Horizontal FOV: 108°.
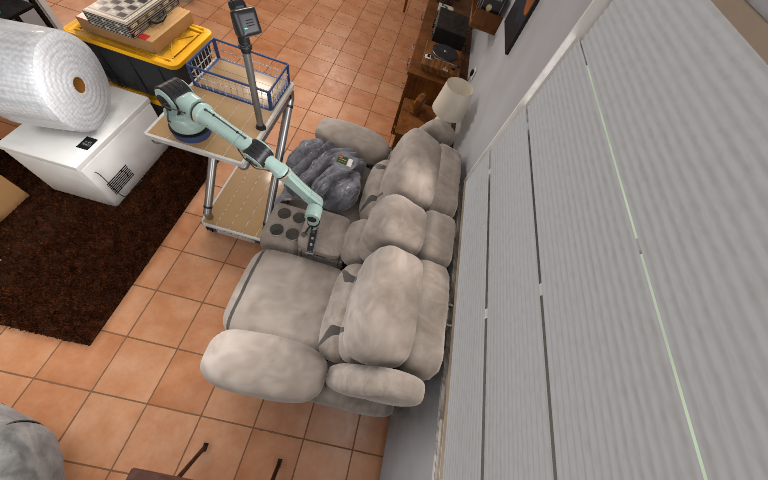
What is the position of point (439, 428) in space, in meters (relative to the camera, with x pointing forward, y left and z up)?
(1.138, -0.223, -0.757)

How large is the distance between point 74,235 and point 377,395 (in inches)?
92.43

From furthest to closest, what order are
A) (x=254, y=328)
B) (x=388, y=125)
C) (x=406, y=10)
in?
(x=406, y=10) → (x=388, y=125) → (x=254, y=328)

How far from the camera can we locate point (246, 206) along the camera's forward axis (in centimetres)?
217.5

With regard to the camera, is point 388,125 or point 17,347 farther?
point 388,125

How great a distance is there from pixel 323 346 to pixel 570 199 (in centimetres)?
119.8

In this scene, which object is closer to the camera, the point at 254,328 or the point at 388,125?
the point at 254,328

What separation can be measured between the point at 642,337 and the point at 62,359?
263.9 cm

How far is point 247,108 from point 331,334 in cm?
127.6

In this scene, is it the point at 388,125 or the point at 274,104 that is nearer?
the point at 274,104

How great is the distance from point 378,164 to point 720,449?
1.86 meters

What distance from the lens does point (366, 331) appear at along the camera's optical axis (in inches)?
43.46

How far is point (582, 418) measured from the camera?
61.5cm

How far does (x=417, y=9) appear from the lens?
4.58 m

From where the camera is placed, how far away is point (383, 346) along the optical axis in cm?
110.3

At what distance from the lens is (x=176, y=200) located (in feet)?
7.24

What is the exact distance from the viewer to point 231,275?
2.05m

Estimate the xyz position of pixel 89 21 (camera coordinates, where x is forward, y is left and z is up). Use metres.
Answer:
(1.749, 1.816, 1.347)

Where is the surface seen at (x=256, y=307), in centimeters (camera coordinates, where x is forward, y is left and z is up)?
(149.4, 67.2, -35.6)

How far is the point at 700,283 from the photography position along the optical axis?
19.37 inches

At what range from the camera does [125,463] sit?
149.8 cm

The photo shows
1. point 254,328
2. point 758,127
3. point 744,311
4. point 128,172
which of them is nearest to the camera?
point 744,311

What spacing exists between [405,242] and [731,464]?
1.10 m
